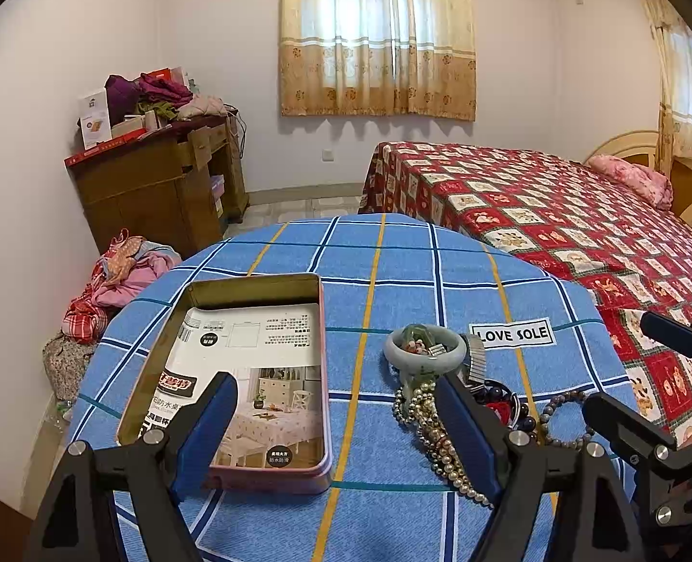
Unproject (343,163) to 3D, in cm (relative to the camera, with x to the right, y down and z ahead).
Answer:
(-1.2, -91.6, 218.5)

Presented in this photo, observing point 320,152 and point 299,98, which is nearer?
point 299,98

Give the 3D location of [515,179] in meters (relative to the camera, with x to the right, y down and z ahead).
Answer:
(0.564, -0.343, 0.835)

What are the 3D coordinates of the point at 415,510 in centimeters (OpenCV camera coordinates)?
(4.7, 14.6, 14.5)

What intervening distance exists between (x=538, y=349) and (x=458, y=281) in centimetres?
13.0

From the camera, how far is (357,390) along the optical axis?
0.235 m

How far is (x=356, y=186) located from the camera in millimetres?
2302

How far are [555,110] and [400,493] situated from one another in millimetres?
3065

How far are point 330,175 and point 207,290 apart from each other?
6.933ft

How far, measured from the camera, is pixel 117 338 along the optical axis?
0.861 ft

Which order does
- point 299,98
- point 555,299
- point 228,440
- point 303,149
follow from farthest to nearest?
point 303,149, point 299,98, point 555,299, point 228,440

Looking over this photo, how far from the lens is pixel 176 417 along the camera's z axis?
0.240ft

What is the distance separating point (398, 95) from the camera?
1.826 metres

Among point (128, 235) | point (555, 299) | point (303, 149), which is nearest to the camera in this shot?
point (555, 299)

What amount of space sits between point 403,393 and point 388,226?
299 millimetres

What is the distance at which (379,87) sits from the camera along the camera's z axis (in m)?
1.791

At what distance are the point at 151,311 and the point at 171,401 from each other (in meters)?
0.145

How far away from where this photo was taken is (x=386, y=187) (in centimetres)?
124.1

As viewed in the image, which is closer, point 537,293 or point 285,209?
point 537,293

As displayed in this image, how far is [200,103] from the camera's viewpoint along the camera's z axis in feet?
4.031

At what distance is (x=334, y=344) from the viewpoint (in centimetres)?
27.9

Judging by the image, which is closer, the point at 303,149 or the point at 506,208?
the point at 506,208

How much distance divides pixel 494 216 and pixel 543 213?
0.145 metres
